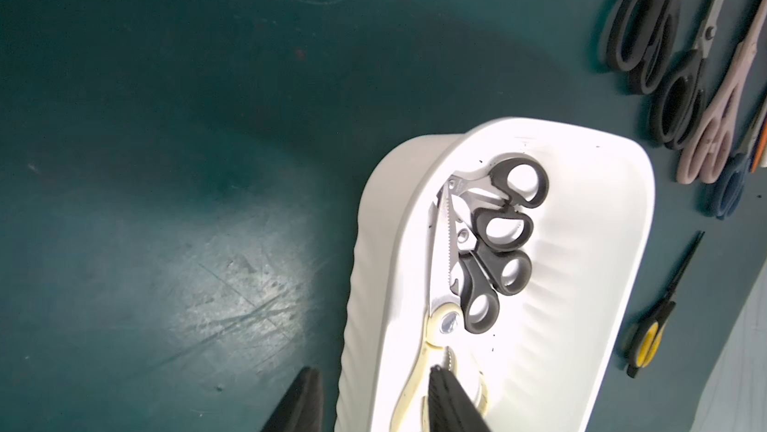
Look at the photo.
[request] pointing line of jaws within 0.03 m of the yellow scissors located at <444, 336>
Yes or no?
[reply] no
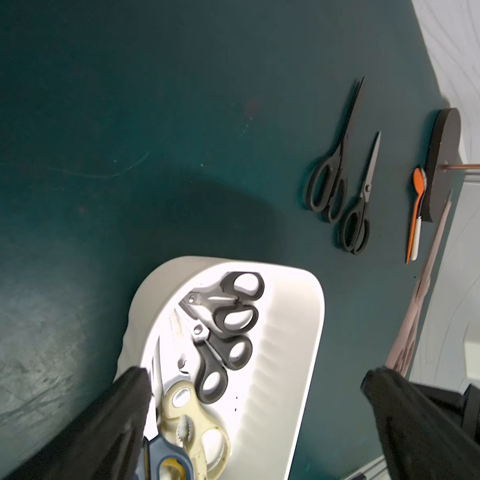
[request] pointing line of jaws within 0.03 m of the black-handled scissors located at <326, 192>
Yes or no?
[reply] no
